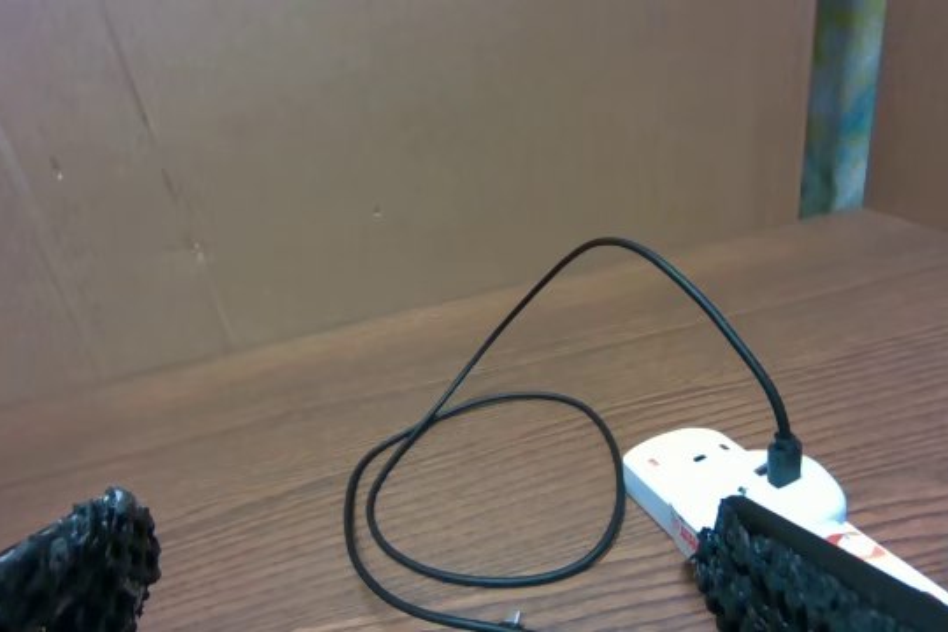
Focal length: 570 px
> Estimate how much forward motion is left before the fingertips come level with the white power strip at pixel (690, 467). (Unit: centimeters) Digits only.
17.7
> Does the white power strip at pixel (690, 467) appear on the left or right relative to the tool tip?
right
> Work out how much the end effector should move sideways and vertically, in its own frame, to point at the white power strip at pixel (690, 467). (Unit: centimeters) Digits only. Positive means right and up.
(13.8, -13.5)
